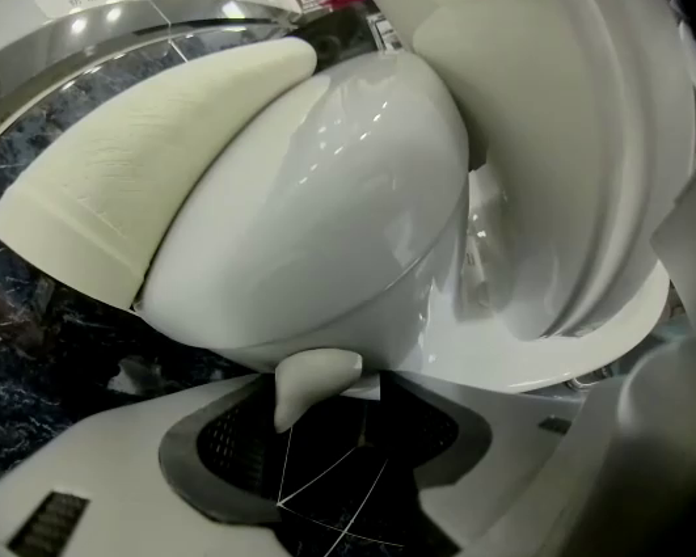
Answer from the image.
Question: I'd like the distance from the camera to point 438,387. I need it in cm. A rough figure will do.
Answer: about 7 cm

Question: Does point 303,385 lie farther from the camera than point 220,414?
Answer: yes

Question: Looking at this photo, what's the depth of point 406,389 in cm? A rough figure will do.
Answer: about 7 cm

Question: Could you check if point 337,358 is closer to the camera than 6 cm?
Answer: no

Question: Which one is deeper in the image, point 282,382 or point 198,418?
Answer: point 282,382

